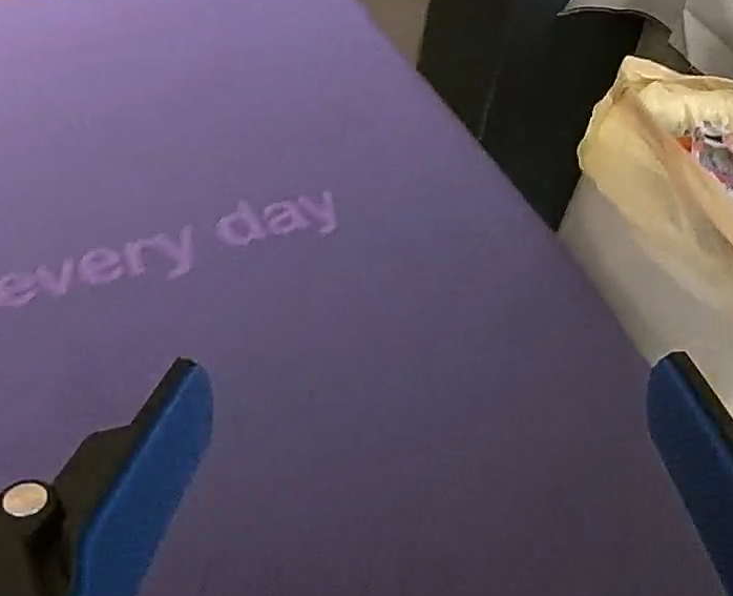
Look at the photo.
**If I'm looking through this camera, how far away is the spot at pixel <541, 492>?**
22.9 cm

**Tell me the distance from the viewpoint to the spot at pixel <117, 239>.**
27.7 cm

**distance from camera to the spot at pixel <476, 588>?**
20.1 cm

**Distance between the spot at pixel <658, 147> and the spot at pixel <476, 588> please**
20.8 cm

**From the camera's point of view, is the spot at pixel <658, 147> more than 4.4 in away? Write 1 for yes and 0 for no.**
1

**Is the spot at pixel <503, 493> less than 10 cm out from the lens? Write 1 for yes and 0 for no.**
0

